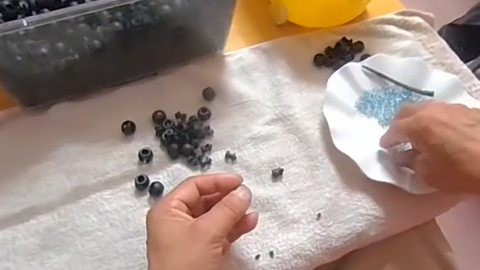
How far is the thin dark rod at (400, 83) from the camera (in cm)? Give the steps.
Edges: (362, 67), (434, 95)
Actual size ≈ 9.4 cm
Size in pixels = √((434 − 362)² + (95 − 67)²) = 77 px
Focal length ≈ 410 px
Depth = focal length × actual size ÷ size in pixels = 410 × 9.4 ÷ 77 = 50.1 cm
